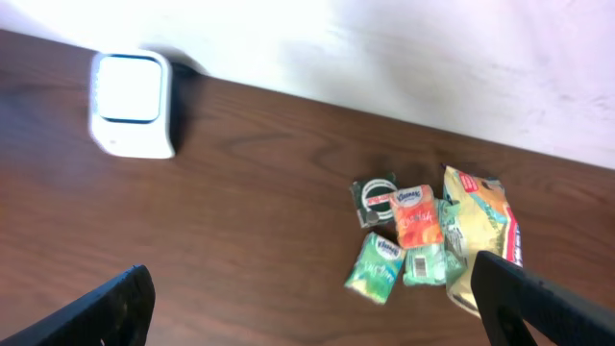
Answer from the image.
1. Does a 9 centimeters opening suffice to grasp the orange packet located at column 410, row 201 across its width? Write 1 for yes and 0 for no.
1
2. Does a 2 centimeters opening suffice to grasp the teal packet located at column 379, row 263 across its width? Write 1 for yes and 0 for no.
0
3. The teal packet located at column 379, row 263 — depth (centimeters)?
About 39.2 centimeters
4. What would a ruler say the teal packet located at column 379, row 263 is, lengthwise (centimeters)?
About 7.5 centimeters
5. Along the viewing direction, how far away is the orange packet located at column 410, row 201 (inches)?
About 15.5 inches
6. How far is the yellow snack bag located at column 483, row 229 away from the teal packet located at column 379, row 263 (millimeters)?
About 141 millimeters
